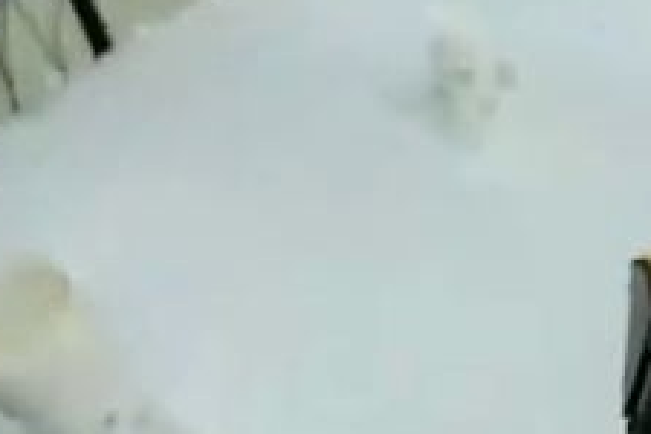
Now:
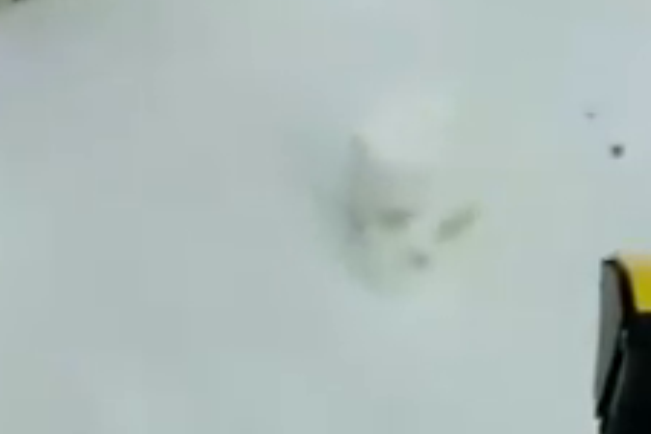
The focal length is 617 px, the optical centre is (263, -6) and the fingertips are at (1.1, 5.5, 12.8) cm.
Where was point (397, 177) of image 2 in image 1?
[462, 45]
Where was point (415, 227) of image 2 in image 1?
[480, 82]
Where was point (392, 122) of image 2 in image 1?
[448, 20]
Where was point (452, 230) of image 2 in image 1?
[507, 80]
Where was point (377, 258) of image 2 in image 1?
[457, 108]
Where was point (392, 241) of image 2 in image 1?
[466, 93]
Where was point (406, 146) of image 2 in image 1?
[462, 28]
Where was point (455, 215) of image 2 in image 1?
[507, 66]
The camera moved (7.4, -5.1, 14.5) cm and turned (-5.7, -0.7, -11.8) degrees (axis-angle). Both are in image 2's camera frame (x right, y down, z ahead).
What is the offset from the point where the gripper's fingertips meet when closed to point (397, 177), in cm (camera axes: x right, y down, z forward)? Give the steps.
In image 1: (462, 45)
Lens distortion: small
Without the rotation = (462, 45) rotated by (5.7, 0.7, 11.8) degrees = (461, 24)
Parallax in y = 24 - 177 = -153 px
Pixels from centre = 24 - (-6) = 30 px
Depth = (focal length * move down - pixels from centre * move ahead) / parallax = (617 * (-5.1) - 30 * 14.5) / (-153) = (-3146.7 - 435) / (-153) = -3581.7 / (-153) = 23.4 cm
Right of the camera ≈ 5.4 cm
Down from the camera ≈ 7.3 cm
Offset = (right, down, depth) - fingertips = (5.4, 7.3, 23.4) - (1.1, 5.5, 12.8) = (4.3, 1.8, 10.6) cm
Would closing now pinch that exact spot? no
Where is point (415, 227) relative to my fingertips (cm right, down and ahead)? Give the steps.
In image 1: (480, 82)
Lens distortion: large, but it mostly cancels out here
Without the rotation = (480, 82) rotated by (5.7, 0.7, 11.8) degrees = (469, 63)
Parallax in y = 63 - 227 = -164 px
Pixels from centre = 63 - (-6) = 69 px
Depth = (focal length * move down - pixels from centre * move ahead) / parallax = (617 * (-5.1) - 69 * 14.5) / (-164) = (-3146.7 - 1000.5) / (-164) = -4147.2 / (-164) = 25.3 cm
Right of the camera ≈ 6.7 cm
Down from the camera ≈ 10.3 cm
Offset = (right, down, depth) - fingertips = (6.7, 10.3, 25.3) - (1.1, 5.5, 12.8) = (5.6, 4.8, 12.5) cm
Would closing now pinch that exact spot? no
